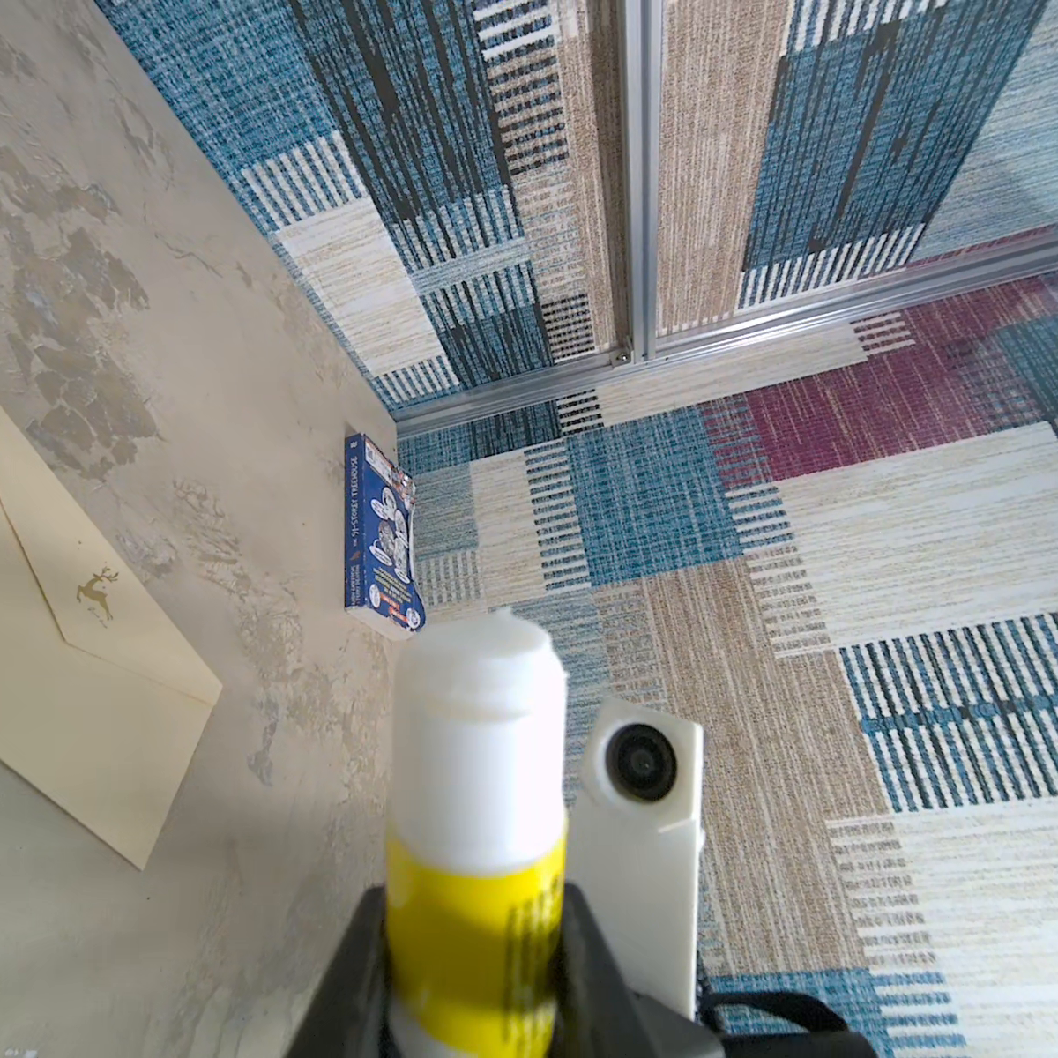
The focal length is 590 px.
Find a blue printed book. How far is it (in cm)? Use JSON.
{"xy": [385, 604], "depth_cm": 63.7}
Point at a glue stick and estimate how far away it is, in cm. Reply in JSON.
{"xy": [480, 677], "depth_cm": 7.7}
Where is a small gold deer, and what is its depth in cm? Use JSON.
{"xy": [91, 592], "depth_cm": 31.1}
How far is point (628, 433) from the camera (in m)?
0.84
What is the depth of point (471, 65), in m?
0.52
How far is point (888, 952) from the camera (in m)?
0.57
